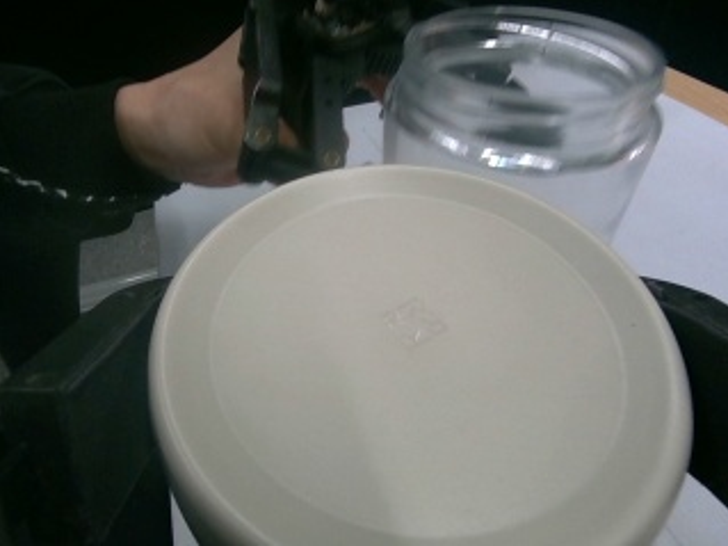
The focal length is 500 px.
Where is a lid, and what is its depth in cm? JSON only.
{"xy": [421, 366], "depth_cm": 7.1}
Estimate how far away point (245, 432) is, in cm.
6.4
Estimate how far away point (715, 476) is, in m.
0.073
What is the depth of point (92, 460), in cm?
6.3
